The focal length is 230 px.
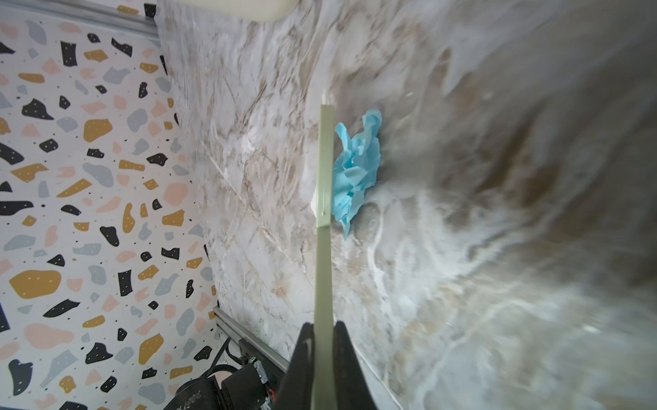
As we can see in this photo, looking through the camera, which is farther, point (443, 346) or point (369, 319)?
point (369, 319)

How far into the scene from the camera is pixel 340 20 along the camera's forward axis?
164 millimetres

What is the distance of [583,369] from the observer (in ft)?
0.33

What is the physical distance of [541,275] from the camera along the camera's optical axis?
0.345 ft

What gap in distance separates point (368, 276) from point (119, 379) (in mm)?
678

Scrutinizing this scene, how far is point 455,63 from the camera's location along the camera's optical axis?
116mm

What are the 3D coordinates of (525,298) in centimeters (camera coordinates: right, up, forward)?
(9.8, -4.3, 11.1)

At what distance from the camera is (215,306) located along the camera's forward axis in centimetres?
65.1

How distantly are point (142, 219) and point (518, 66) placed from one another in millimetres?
723

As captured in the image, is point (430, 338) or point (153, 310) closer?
point (430, 338)

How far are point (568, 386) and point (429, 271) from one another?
7.2 centimetres

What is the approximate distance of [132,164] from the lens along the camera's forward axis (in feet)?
1.88

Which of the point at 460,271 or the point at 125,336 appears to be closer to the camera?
the point at 460,271

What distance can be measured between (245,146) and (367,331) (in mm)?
255

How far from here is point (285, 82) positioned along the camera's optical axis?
0.736 ft

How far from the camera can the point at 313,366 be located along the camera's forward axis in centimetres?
7.5

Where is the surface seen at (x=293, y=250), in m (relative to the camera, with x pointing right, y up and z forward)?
(-0.034, -0.052, 0.268)
